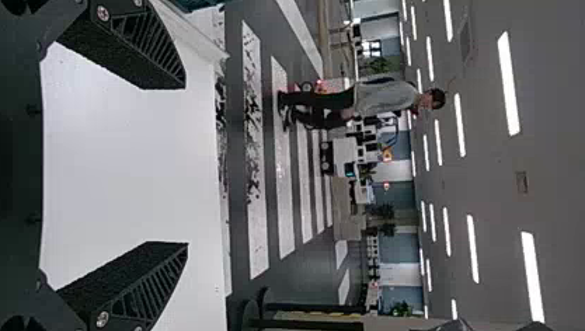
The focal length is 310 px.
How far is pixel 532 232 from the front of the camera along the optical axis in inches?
131.27

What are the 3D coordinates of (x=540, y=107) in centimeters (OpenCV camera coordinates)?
(250.6, -58.9, 300.1)

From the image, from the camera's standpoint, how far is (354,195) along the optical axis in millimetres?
9141

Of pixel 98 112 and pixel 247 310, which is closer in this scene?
pixel 98 112

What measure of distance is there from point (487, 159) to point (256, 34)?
12.759 feet

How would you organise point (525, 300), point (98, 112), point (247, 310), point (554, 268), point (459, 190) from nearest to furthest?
point (98, 112), point (247, 310), point (554, 268), point (525, 300), point (459, 190)

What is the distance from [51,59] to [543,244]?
13.552 feet

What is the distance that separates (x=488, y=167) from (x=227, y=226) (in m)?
4.21

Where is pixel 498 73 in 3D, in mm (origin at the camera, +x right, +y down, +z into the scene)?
(2756, -1231, 3987)

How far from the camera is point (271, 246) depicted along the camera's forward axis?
2989mm

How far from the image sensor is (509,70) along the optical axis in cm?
358.8

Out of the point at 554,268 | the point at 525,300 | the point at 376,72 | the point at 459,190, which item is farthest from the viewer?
the point at 376,72

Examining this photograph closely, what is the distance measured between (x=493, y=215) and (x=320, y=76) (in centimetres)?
400.2

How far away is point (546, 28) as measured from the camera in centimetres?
283.7

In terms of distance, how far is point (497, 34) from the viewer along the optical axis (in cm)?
393.5

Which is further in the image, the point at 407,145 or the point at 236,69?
the point at 407,145

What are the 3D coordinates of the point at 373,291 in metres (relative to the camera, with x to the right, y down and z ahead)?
(3.034, 4.690, 11.299)

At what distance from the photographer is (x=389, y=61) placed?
1110.6cm

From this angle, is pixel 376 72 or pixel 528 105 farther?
pixel 376 72

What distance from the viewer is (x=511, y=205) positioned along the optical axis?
3.85 metres

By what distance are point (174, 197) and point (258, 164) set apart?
2306mm

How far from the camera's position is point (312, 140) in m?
5.13

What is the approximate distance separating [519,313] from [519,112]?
2541mm
